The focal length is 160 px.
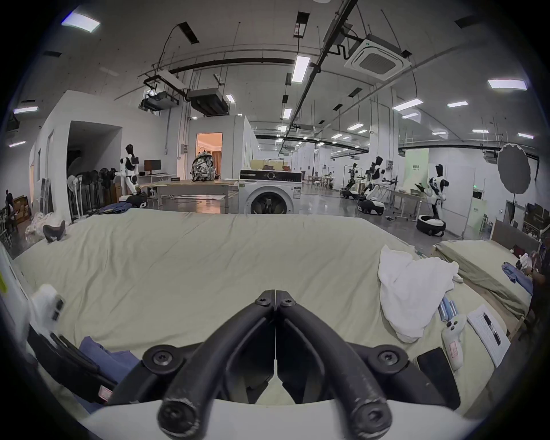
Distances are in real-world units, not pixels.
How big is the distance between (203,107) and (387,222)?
21.663 ft

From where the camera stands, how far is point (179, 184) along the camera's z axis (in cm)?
123.5

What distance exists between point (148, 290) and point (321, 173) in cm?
769.2

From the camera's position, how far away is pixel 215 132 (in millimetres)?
5598

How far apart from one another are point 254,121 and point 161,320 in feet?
28.756

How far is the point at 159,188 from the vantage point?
1.348 m

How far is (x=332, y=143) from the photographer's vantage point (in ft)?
22.202

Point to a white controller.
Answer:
(451,339)

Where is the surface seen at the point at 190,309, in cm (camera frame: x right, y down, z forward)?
(-17.8, 18.7, 27.9)

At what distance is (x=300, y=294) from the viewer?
0.352 metres

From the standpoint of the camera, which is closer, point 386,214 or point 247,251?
point 247,251

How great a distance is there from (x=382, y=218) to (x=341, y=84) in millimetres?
6050

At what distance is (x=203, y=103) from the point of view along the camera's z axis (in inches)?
166.49

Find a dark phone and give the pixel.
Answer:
(431, 366)

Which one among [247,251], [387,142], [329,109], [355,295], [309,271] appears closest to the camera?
[355,295]

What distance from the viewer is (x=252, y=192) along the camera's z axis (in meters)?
1.480

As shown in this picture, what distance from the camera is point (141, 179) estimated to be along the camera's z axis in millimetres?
4205

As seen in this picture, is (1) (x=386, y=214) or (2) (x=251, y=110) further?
(2) (x=251, y=110)

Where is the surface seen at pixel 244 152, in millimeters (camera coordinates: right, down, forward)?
(-1254, -2772, 6252)

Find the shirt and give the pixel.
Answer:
(106, 354)
